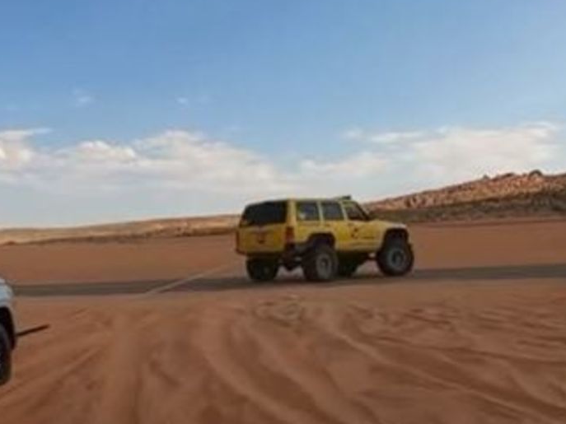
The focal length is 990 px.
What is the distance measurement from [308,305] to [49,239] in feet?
192

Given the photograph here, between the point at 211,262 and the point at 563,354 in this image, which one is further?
the point at 211,262

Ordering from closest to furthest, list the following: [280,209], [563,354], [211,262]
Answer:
[563,354], [280,209], [211,262]

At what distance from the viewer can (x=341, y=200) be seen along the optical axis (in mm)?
23749

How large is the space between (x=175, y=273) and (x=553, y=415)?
24.7 metres

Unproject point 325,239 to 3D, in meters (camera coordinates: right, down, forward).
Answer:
(0.95, 0.64, 23.18)

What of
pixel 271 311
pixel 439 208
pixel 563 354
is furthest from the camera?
pixel 439 208

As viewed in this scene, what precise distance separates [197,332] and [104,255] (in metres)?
28.9

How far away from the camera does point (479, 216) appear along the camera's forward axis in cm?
5373

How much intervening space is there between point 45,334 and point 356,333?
172 inches

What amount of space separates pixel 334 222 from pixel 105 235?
5423 centimetres

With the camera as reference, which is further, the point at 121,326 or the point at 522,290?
the point at 522,290

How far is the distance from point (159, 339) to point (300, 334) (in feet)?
5.57

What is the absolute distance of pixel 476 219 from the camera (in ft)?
170

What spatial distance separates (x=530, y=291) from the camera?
17.4 metres

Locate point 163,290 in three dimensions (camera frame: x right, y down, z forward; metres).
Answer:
(-2.89, 1.90, 23.74)

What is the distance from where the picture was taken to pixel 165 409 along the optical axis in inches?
297

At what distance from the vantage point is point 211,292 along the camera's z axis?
2161cm

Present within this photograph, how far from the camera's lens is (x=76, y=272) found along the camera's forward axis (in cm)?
3306

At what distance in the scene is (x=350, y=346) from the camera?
1056 cm

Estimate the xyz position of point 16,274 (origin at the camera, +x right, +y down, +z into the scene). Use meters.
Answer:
(-8.93, 2.10, 32.34)

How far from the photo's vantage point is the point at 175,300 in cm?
1937

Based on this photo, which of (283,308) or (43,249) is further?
(43,249)
